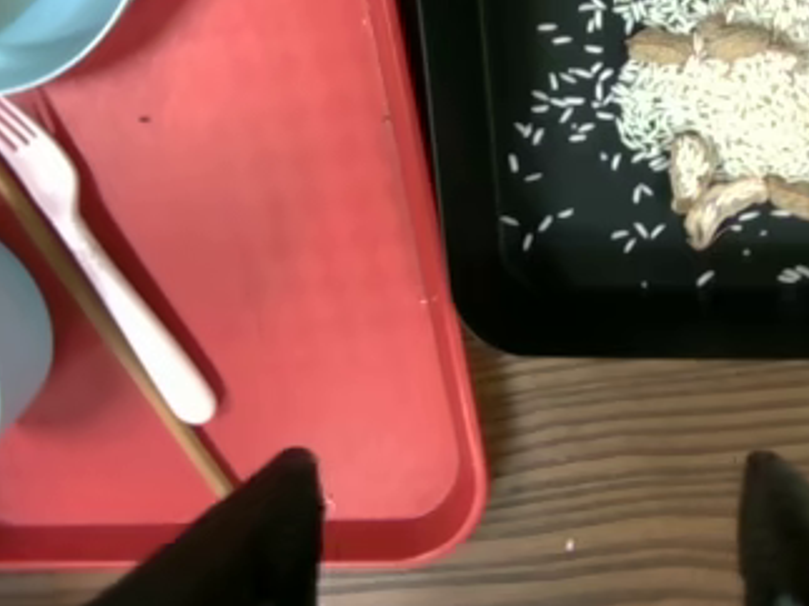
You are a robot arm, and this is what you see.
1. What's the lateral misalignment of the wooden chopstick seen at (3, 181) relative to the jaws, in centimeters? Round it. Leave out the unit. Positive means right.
-22
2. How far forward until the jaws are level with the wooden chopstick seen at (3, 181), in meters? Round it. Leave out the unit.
0.23
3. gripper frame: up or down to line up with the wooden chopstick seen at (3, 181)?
down
